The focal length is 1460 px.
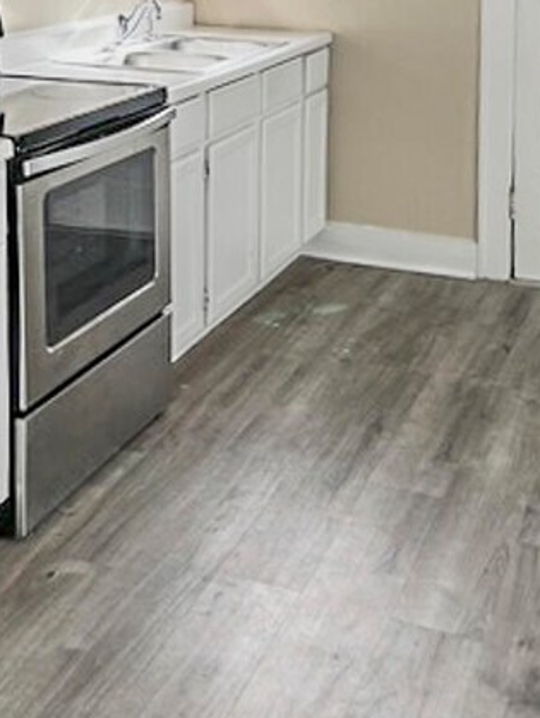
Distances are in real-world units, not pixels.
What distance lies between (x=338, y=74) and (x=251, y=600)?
3022 millimetres

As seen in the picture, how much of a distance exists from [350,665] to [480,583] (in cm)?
49

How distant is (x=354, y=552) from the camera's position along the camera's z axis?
130 inches

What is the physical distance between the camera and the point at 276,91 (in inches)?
197

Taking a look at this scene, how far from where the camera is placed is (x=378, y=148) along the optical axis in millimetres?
5631

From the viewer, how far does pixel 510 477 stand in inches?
148

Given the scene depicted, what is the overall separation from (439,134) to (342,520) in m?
2.43

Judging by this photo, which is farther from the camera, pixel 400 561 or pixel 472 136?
pixel 472 136

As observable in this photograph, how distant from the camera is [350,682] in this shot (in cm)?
276

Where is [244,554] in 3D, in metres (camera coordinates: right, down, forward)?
(-0.06, 0.44, 3.28)

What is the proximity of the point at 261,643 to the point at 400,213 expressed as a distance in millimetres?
3045

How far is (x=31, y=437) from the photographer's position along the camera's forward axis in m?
3.27

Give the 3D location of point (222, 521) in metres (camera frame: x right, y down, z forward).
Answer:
(-0.11, 0.39, 3.45)

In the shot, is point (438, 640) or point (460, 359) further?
point (460, 359)

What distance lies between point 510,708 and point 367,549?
2.33 ft

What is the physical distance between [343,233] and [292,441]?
1.96 metres

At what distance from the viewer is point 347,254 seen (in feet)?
19.0

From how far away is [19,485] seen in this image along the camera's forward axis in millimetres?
3261

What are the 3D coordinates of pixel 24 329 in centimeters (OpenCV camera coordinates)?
(-54, -6, 317)

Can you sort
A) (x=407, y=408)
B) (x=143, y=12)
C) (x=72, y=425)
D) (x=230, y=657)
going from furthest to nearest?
(x=143, y=12), (x=407, y=408), (x=72, y=425), (x=230, y=657)

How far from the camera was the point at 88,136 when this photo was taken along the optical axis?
3.39 metres

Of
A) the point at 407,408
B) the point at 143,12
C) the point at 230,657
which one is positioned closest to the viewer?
the point at 230,657
